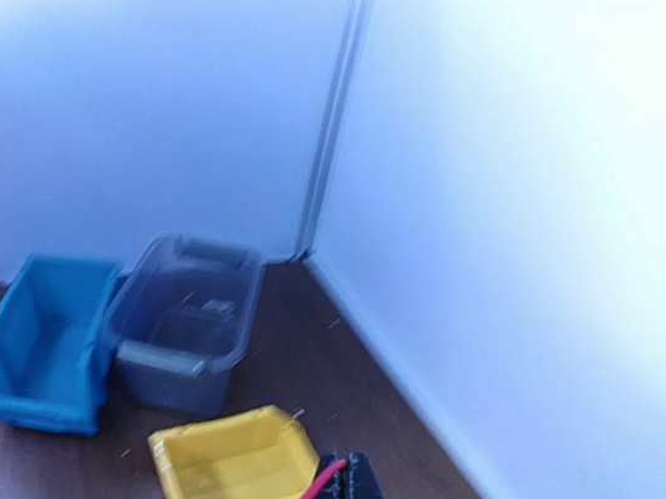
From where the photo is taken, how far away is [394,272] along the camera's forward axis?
0.683m

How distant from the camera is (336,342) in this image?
699mm

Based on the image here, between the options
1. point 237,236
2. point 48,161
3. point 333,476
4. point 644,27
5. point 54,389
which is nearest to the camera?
point 333,476

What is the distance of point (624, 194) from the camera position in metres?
0.347

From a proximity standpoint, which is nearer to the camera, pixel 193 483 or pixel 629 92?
pixel 629 92

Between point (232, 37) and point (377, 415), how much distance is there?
644 mm

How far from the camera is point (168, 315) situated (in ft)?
2.099

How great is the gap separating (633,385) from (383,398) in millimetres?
366

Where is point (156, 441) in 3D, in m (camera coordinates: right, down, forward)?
(-0.184, 0.200, 0.380)

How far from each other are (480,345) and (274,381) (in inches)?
11.69

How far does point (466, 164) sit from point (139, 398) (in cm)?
53.1

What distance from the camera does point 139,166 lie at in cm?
67.7

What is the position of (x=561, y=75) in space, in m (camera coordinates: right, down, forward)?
(0.256, -0.194, 0.394)

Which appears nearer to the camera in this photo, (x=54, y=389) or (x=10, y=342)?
(x=10, y=342)

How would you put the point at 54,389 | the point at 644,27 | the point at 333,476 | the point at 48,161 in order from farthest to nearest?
the point at 48,161, the point at 54,389, the point at 644,27, the point at 333,476

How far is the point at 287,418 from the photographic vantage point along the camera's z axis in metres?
0.540

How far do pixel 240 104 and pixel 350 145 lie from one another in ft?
0.714

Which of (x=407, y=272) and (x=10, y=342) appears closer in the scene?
(x=10, y=342)

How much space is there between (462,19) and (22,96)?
26.66 inches

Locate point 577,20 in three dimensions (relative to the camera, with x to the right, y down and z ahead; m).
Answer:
(0.270, -0.253, 0.361)

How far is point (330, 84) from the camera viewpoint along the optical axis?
766 millimetres

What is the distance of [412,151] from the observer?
629 mm

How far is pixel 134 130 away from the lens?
63.8 cm
